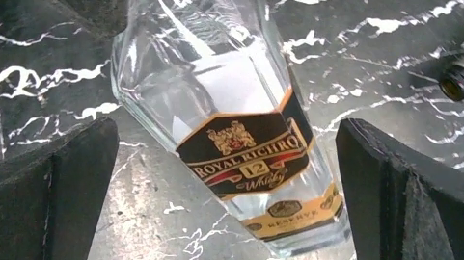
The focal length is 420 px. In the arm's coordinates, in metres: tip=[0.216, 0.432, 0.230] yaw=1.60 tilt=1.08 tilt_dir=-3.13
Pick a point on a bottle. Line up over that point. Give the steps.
Bottle: at (226, 121)
Where the gripper would land: (227, 130)
Gap right in the image ≈ -0.001 m
Gap up in the image ≈ 0.003 m
Image right, in the arm's axes = (cos(yaw), sin(yaw)) = (cos(1.60), sin(1.60)) = (-0.029, 1.000)
Image up, in the arm's axes = (-sin(yaw), cos(yaw)) = (-1.000, -0.029)
Move = gap right × image right + gap up × image up = -0.001 × (-0.029, 1.000) + 0.003 × (-1.000, -0.029) = (-0.003, -0.001) m
New position = tip + move = (0.216, 0.432) + (-0.003, -0.001) = (0.213, 0.431) m
Distance to move = √((-0.003)² + (-0.001)²) = 0.003 m
Lined up to begin with (within 0.02 m)? 0.003 < 0.02, so yes
